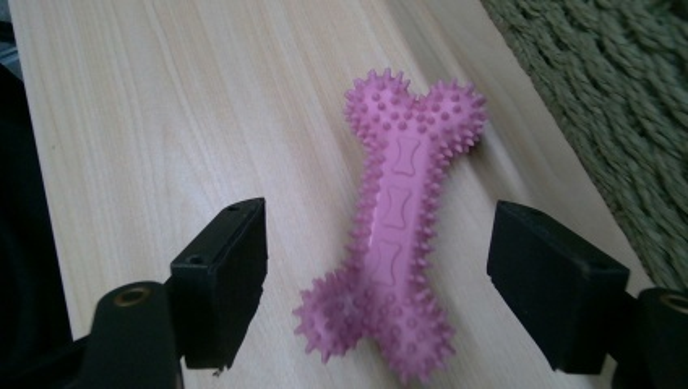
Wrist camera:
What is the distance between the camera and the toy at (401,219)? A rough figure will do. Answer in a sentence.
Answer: Measured from the camera, the toy at (401,219) is 5 in away.
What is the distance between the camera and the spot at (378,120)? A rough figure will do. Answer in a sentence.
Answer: Measured from the camera, the spot at (378,120) is 6 in away.
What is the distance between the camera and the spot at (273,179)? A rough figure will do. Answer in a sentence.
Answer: Measured from the camera, the spot at (273,179) is 7 in away.
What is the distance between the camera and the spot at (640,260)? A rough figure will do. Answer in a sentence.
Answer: Measured from the camera, the spot at (640,260) is 6 in away.
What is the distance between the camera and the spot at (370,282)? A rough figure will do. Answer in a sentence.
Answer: Measured from the camera, the spot at (370,282) is 5 in away.
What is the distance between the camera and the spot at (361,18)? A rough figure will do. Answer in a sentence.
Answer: Measured from the camera, the spot at (361,18) is 7 in away.
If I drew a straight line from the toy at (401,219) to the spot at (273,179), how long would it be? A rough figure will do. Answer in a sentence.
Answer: The estimated distance from the spot at (273,179) to the toy at (401,219) is 3 in.
